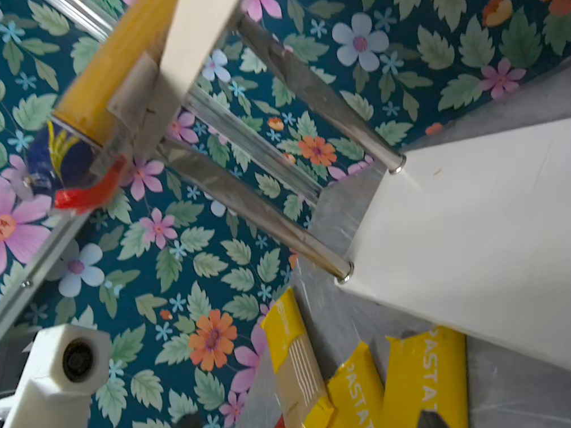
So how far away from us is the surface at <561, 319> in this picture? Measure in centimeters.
24.8 centimeters.
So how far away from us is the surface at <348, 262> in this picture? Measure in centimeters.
49.0 centimeters.
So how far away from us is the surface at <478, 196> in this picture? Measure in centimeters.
36.9 centimeters.
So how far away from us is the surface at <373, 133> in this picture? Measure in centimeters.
49.8 centimeters.
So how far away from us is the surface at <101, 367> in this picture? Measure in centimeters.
22.1 centimeters.
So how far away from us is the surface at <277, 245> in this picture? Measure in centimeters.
86.9 centimeters.
